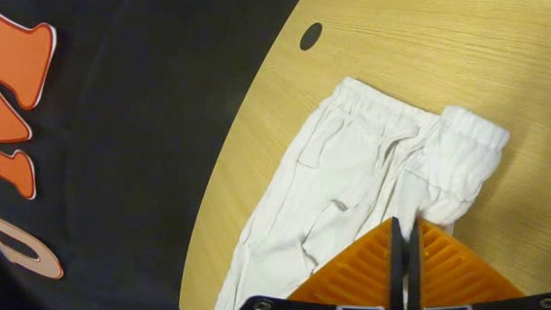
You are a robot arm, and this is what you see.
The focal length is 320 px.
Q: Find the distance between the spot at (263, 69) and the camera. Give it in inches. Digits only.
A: 23.9
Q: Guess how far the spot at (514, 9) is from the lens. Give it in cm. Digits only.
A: 18.6
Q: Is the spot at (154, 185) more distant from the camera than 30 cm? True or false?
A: true
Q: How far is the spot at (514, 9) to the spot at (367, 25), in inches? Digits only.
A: 8.1
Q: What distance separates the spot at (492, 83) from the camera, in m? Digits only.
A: 0.202
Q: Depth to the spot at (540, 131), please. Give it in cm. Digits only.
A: 16.2
